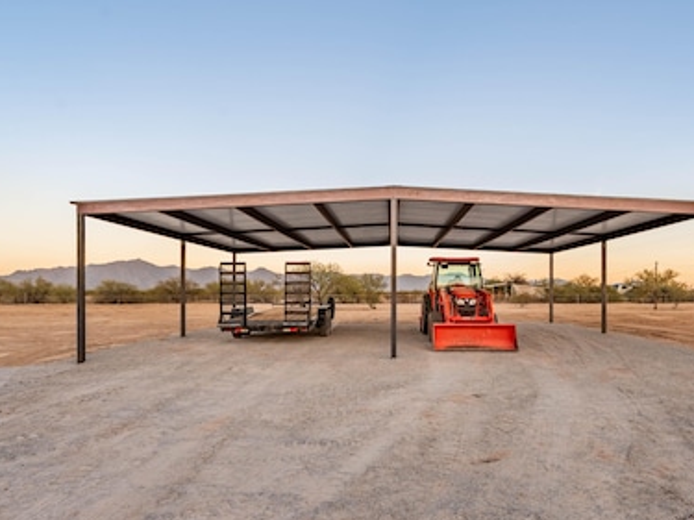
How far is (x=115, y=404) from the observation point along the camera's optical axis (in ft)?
22.6

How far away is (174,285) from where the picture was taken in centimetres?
4281

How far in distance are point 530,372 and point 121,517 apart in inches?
281

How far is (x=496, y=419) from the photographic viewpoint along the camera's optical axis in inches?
223

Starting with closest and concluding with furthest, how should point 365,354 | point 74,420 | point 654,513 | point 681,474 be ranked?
point 654,513 < point 681,474 < point 74,420 < point 365,354

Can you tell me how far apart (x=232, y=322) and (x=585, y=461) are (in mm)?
10515

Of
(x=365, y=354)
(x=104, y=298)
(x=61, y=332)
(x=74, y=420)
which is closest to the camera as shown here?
(x=74, y=420)

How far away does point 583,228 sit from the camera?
14.3 metres

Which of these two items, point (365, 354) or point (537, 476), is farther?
point (365, 354)

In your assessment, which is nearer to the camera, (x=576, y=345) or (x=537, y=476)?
(x=537, y=476)

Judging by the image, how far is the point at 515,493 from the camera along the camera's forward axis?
357cm

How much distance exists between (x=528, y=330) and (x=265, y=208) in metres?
10.5

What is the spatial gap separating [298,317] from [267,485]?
390 inches

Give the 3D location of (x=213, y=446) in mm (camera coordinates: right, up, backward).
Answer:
(-1389, -2004, -5027)

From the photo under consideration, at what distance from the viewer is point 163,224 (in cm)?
1362

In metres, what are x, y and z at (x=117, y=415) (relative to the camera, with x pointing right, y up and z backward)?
(-2.94, -2.05, -6.31)

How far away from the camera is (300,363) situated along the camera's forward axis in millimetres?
10007

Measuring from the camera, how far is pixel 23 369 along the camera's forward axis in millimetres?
9921

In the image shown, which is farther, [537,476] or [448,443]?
[448,443]

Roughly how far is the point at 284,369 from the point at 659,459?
267 inches

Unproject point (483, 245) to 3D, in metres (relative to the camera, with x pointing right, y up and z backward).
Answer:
(5.65, 0.54, -18.93)

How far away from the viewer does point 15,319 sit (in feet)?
79.1

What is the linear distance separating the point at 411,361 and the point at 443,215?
5104 millimetres
